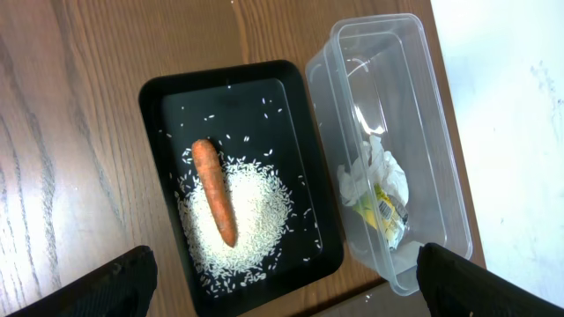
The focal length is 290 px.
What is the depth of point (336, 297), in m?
0.40
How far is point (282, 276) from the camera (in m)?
0.37
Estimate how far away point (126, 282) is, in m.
0.08
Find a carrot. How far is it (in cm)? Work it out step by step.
Location: (204, 154)
Endpoints: (200, 140), (229, 245)
Size in the image = √((229 − 200)² + (245 − 140)²) = 109 px
Physical size ≈ 12.7 cm
Distance from the camera = focal length × physical size / size in the image = 290 × 12.7 / 109 = 33.8 cm
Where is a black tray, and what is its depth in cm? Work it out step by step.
Location: (222, 92)
Endpoints: (214, 69), (275, 297)
Size in the image = √((275 − 214)² + (297 − 69)²) = 236 px
Physical size ≈ 28.1 cm
Distance from the camera = focal length × physical size / size in the image = 290 × 28.1 / 236 = 34.5 cm
